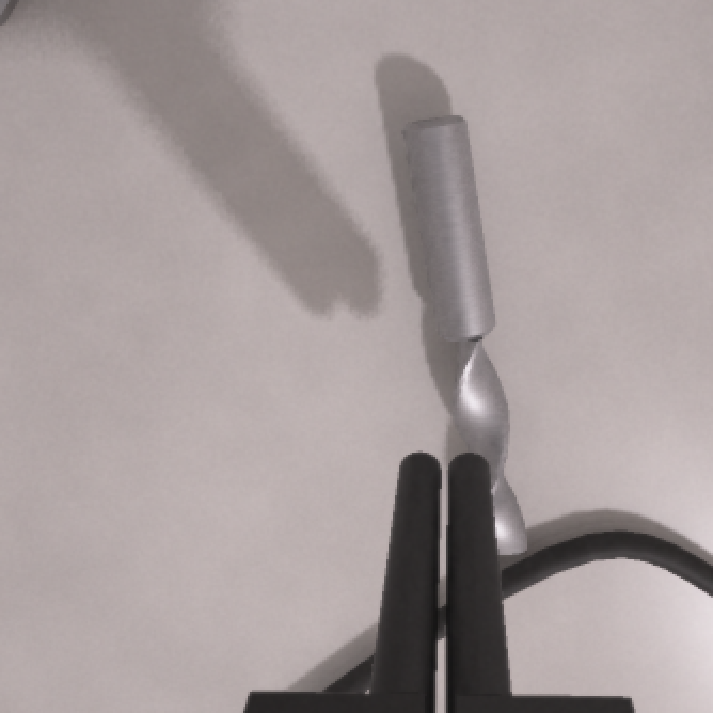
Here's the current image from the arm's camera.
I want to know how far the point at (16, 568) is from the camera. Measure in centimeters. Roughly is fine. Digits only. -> 17
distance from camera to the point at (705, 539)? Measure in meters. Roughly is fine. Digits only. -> 0.15
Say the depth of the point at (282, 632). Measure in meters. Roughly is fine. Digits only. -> 0.17
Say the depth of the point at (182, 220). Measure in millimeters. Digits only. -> 137
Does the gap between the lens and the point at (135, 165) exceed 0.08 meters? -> Yes.
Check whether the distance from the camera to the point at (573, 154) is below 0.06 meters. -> No.
